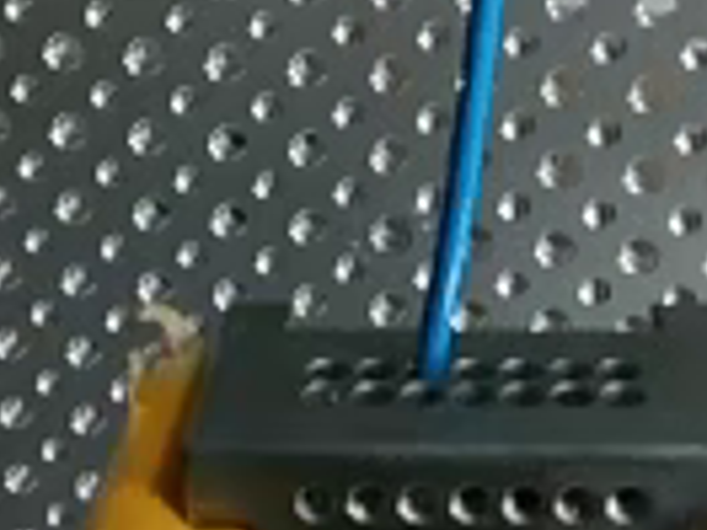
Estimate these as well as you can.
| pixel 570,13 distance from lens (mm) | 359 |
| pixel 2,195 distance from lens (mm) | 411 |
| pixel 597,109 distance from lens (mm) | 364 |
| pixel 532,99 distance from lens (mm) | 366 |
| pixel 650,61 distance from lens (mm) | 357 |
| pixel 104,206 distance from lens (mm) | 402 |
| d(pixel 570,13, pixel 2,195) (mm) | 152 |
